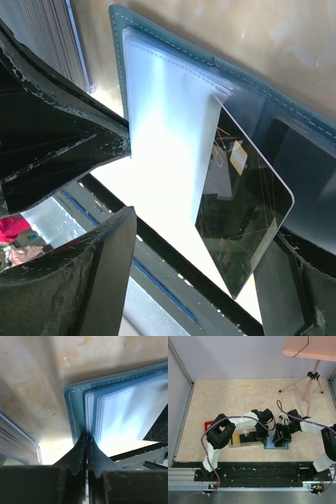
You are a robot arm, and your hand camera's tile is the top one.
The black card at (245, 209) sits 3.6 centimeters from the gripper's fingertips.
